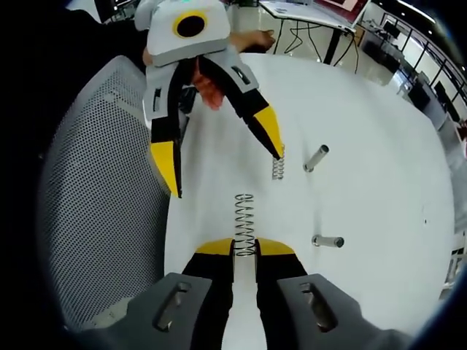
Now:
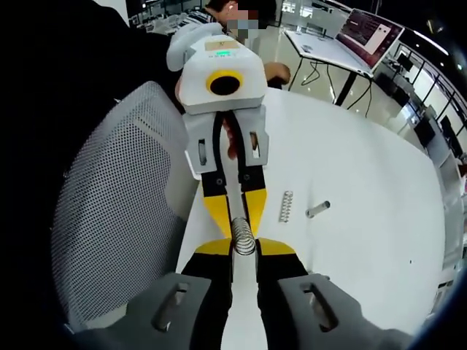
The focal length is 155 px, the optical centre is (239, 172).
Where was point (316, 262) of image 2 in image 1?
[323, 224]
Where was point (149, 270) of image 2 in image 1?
[137, 255]
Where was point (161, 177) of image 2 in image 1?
[138, 148]
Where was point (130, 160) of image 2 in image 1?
[104, 133]
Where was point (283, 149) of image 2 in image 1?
hidden
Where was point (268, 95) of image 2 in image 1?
[248, 58]
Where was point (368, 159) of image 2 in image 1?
[363, 111]
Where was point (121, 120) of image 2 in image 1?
[92, 95]
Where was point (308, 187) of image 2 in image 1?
[301, 139]
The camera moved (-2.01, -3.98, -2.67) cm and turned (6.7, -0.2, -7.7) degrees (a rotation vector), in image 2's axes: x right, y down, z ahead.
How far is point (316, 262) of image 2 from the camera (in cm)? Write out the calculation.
Same point in image 1: (323, 224)
Lens distortion: too large to triangulate
Depth by eye ≈ 19.8 cm
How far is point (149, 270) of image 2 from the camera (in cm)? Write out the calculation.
Same point in image 1: (137, 255)
Lens distortion: too large to triangulate
Depth by eye ≈ 18.0 cm
